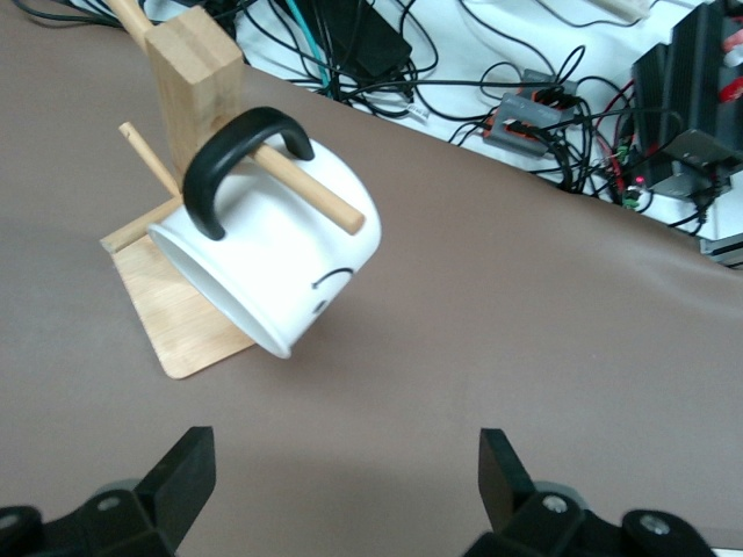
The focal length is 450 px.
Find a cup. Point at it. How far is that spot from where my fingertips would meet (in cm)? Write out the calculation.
Where the fingertips would meet: at (347, 453), depth ≈ 16.4 cm
Cup: at (267, 258), depth ≈ 20.5 cm
Ahead = object depth - fingertip depth = 20.5 - 16.4 = 4.1 cm
Right of the fingertips ≈ -3.9 cm
Down from the fingertips ≈ -7.4 cm
Distance = √(ahead² + right² + down²) = √(4.1² + (-3.9)² + (-7.4)²) = 9.3 cm
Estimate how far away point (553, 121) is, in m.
0.63
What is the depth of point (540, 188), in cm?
64.4
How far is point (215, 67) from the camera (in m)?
0.16
